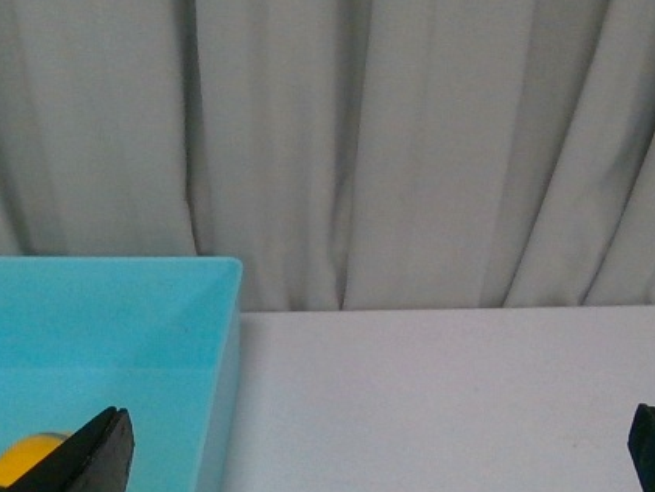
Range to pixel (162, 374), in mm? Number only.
451
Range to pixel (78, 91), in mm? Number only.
407
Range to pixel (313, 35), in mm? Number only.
400
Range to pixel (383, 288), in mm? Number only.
517
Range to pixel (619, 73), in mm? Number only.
424
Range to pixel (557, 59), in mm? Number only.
429
